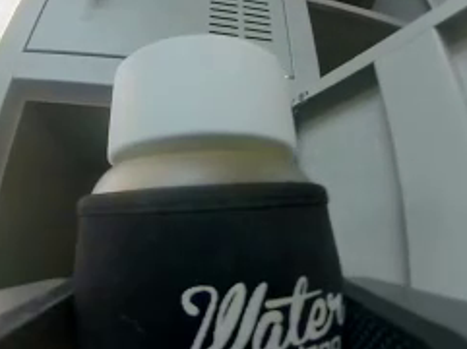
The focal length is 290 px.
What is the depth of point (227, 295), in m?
0.075
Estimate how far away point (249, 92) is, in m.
0.104
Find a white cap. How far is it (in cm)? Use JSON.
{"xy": [181, 88], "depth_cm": 10.1}
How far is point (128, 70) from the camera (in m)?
0.109
